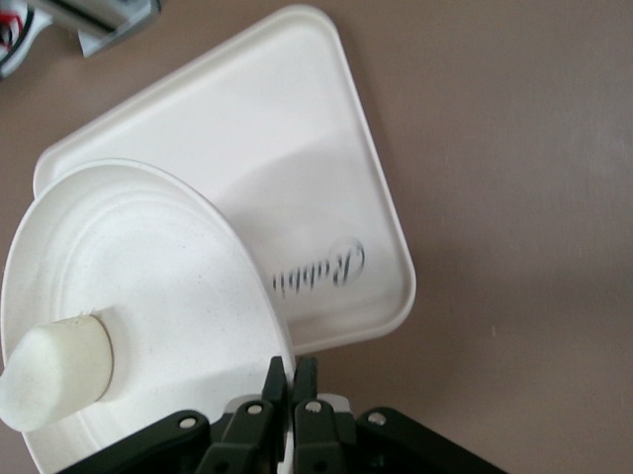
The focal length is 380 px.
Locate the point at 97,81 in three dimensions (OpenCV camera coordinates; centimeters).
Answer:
(-19.0, -13.5, 32.5)

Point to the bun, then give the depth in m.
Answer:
(55, 369), 0.195 m

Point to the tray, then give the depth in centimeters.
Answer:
(296, 168), 26.1 centimeters

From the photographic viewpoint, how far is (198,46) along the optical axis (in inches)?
11.37

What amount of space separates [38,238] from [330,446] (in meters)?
0.202

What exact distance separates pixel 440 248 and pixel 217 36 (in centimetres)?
22.3

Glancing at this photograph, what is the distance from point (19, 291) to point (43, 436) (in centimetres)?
8.4

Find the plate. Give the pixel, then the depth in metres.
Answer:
(168, 287), 0.200 metres

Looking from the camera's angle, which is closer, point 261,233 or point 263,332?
point 263,332

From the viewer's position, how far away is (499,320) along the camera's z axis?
22.4 centimetres

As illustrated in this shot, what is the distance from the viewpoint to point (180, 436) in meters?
0.102

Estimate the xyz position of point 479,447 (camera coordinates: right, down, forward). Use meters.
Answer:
(0.098, 0.128, 0.231)

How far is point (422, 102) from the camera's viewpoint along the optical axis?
9.19 inches

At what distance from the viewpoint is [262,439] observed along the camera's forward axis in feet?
0.334

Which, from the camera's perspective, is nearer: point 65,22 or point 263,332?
point 263,332

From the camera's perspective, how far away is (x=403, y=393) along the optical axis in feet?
0.806

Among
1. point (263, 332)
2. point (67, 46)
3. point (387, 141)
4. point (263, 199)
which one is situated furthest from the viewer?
point (67, 46)

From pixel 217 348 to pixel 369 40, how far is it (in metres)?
0.206

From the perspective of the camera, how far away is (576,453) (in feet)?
0.699

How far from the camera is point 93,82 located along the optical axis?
1.074 ft
